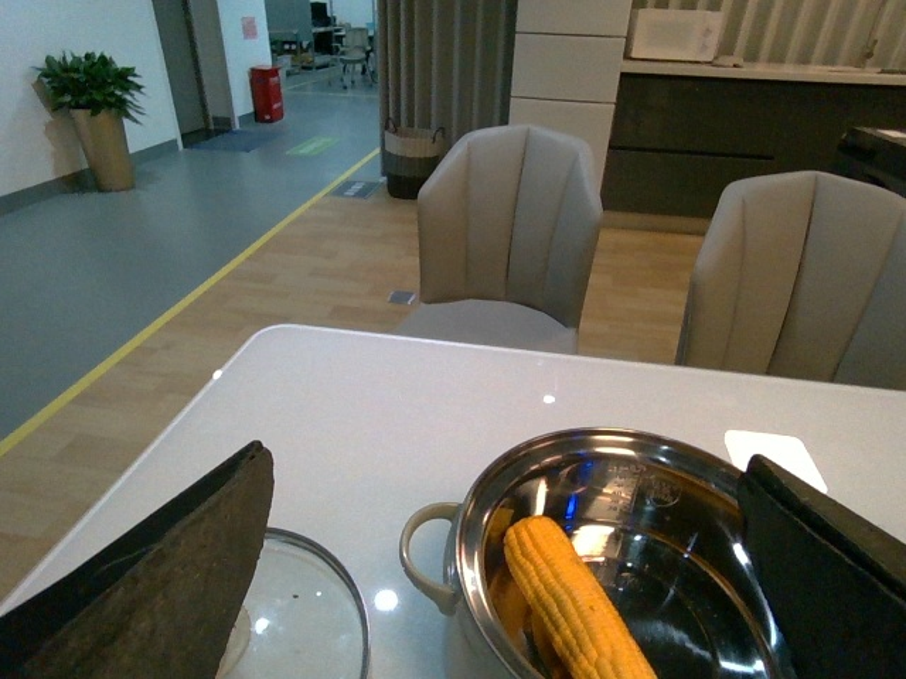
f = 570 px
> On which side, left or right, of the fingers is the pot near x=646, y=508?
right
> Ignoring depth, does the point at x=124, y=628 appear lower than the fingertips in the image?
yes
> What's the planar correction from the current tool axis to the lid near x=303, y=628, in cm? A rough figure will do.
13 cm to the left / 34 cm down
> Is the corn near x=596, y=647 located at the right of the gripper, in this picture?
yes
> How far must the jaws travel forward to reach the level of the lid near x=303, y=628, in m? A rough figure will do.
0.20 m
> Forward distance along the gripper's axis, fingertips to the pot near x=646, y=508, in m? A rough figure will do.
0.24 m
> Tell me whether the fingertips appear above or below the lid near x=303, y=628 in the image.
above
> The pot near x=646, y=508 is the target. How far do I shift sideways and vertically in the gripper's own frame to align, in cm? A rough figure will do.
14 cm to the right / 26 cm down
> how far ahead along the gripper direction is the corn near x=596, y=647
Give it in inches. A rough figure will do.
5 in
